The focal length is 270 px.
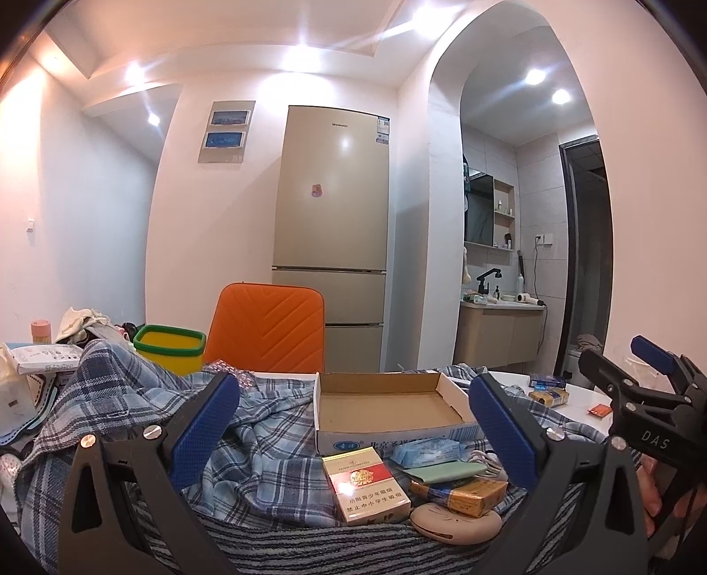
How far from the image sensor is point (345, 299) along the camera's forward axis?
1233 mm

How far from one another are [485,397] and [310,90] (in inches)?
84.34

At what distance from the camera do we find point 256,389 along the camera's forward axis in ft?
1.525

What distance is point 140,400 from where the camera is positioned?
0.459ft

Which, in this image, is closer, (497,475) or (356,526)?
(356,526)

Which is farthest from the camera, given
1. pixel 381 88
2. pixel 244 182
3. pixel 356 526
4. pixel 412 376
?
pixel 381 88

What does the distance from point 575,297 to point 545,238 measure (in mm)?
542

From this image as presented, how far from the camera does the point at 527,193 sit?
1.942 meters

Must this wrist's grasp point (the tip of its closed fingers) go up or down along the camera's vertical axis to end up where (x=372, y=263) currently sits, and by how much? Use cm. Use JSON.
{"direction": "up", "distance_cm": 18.1}

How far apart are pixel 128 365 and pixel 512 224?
2.521 meters

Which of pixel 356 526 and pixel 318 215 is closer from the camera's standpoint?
pixel 356 526

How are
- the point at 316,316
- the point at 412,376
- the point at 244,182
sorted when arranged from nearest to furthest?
1. the point at 412,376
2. the point at 316,316
3. the point at 244,182

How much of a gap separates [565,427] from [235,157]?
6.458 feet

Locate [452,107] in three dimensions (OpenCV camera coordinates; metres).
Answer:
(0.637, -1.194, 1.338)

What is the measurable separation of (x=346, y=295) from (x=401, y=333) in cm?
59.5

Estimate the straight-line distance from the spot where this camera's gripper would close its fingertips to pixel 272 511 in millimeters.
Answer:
175

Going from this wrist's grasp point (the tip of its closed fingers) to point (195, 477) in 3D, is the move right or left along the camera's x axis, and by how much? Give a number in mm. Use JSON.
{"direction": "left", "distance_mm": 51}

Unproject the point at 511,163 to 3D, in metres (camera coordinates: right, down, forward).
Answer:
(1.499, -1.234, 2.006)

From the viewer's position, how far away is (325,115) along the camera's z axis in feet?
3.678

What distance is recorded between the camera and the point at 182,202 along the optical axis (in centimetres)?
144.5

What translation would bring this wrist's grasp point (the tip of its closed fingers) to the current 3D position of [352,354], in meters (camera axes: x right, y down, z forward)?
(0.002, 0.247, 1.134)

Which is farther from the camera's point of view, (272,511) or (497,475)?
(497,475)

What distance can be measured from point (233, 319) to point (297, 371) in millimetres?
251

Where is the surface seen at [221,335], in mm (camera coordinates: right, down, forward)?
(-397, 122, 751)

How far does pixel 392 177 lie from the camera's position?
1768 millimetres

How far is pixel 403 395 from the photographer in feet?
1.578

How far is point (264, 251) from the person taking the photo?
1.610 m
